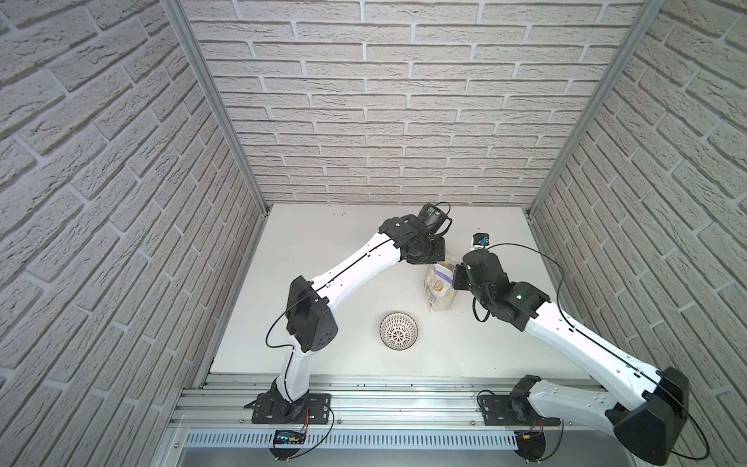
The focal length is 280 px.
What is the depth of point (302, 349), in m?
0.524
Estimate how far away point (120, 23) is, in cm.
57.2
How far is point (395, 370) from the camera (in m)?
0.818
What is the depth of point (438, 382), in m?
1.122
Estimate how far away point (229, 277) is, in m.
1.002
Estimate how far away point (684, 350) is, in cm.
63.0
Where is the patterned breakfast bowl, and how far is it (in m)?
(398, 330), 0.879 m
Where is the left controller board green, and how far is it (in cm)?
(282, 437), 73.3 cm
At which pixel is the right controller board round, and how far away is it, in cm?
(531, 445), 70.3 cm
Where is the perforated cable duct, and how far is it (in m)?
(261, 439), 0.712 m
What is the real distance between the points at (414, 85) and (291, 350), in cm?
80.0
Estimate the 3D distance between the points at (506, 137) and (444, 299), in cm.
62.3
